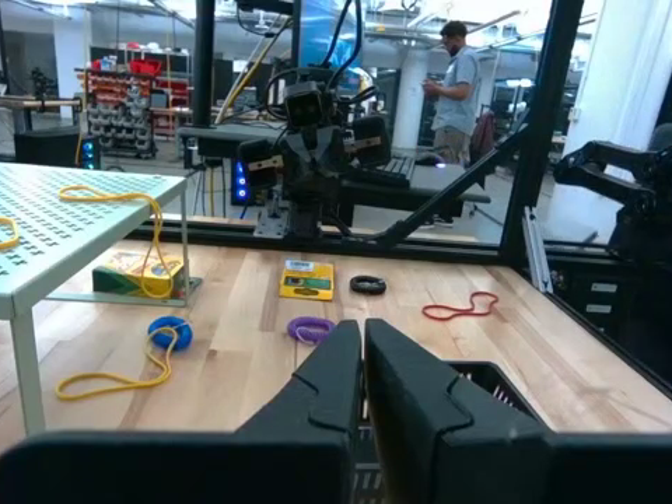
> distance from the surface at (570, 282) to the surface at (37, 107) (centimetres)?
458.2 cm.
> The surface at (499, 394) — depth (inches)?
13.9 in.
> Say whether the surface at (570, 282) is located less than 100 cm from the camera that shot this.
Yes.
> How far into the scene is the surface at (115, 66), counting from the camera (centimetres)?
386.9 cm.
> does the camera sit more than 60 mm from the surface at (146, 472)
No.
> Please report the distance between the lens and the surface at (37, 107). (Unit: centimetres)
393.0 cm.
